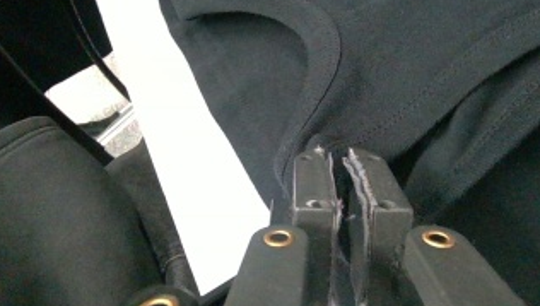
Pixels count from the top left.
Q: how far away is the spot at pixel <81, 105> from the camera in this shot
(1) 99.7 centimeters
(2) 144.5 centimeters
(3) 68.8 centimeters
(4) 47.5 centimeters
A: 2
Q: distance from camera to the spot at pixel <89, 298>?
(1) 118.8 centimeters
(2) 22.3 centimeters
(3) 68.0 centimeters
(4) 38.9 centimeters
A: 2
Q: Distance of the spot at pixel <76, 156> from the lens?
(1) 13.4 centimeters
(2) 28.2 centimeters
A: 2
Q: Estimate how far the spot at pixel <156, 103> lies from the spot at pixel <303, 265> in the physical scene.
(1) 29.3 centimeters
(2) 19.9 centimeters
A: 2
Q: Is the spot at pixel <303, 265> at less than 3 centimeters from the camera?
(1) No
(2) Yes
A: 1
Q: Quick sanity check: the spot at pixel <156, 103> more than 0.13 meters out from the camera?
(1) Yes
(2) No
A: 1
